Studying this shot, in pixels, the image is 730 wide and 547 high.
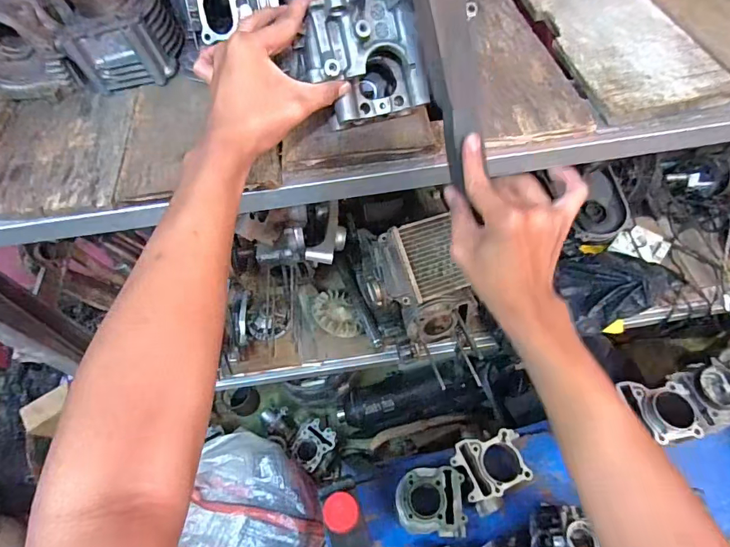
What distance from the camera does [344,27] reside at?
14.65 inches

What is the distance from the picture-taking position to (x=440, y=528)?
76.7 cm

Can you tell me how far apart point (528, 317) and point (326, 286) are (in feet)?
2.363

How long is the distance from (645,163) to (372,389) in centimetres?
89.7

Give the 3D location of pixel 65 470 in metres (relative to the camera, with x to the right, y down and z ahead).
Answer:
(-0.157, 0.103, 0.237)

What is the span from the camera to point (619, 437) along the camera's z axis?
330 millimetres

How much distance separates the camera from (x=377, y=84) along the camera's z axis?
1.550 feet

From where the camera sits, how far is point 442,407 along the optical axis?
1295 mm

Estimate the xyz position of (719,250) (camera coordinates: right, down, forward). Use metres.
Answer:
(0.792, -0.053, 0.993)

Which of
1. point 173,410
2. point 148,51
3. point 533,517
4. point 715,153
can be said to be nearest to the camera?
point 173,410

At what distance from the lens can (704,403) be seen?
76.9 centimetres

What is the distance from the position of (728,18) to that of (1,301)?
3.455ft

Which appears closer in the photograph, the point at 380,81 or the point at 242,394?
the point at 380,81

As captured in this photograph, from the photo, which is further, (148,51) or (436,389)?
(436,389)

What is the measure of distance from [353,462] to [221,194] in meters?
1.134

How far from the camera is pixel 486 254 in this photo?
35.9 cm

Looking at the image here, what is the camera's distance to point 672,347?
138.2 cm

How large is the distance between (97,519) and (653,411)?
0.788 m

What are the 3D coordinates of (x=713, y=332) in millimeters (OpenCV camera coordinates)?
(1014, 170, 1300)

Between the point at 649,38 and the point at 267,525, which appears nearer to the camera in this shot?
the point at 649,38

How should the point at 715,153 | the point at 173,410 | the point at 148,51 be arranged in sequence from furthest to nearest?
the point at 715,153 → the point at 148,51 → the point at 173,410

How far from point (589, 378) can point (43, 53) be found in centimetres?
65.2

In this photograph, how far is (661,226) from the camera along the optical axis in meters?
1.040
